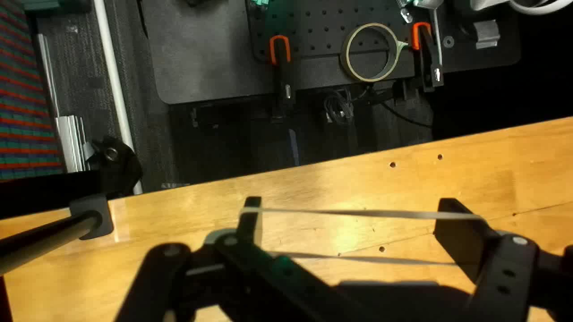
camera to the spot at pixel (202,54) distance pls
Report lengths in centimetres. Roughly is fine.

52 cm.

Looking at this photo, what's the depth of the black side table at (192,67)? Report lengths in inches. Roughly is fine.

21 in.

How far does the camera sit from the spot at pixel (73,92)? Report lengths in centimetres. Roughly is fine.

126 cm.

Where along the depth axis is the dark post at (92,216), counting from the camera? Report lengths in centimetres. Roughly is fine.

43 cm.

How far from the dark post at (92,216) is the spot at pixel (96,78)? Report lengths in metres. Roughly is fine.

1.06 m.

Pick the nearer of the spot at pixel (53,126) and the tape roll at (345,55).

The tape roll at (345,55).

